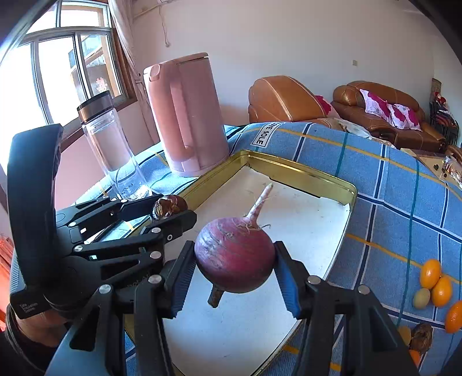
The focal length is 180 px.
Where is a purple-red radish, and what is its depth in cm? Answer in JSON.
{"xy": [234, 257], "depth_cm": 8.9}
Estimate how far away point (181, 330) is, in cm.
13.9
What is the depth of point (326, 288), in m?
0.065
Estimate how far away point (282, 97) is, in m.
0.990
